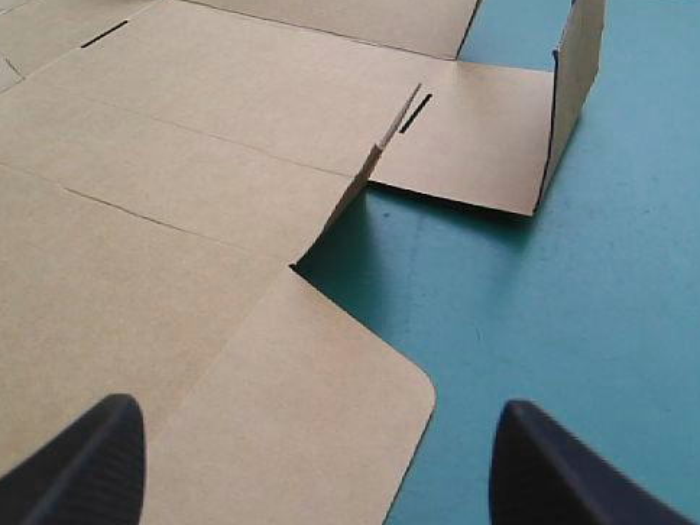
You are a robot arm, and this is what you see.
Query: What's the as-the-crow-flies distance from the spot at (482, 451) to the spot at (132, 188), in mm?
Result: 256
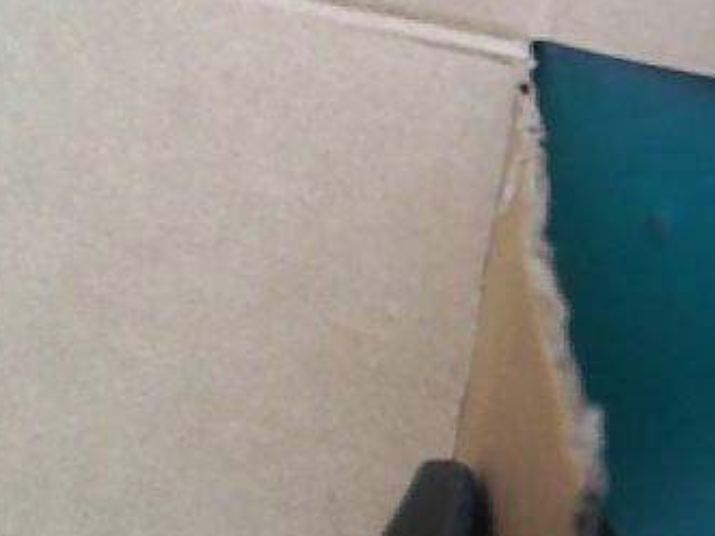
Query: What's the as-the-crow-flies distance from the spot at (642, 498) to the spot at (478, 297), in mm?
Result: 38
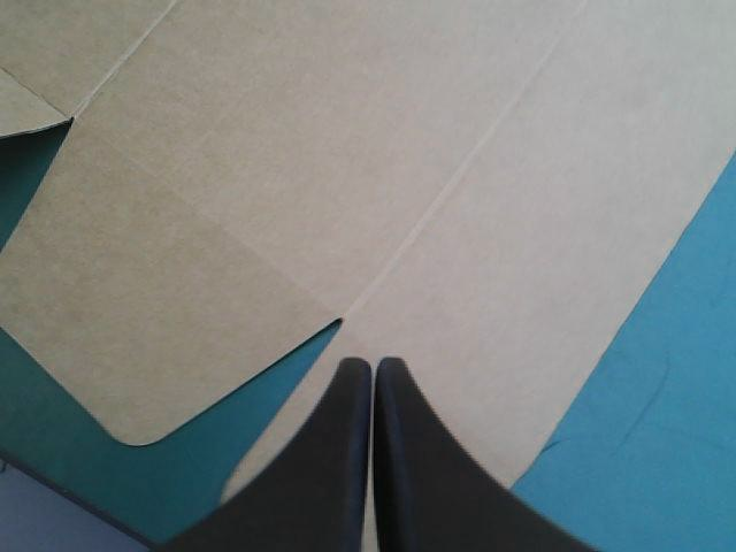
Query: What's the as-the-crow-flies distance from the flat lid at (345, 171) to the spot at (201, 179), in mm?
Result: 72
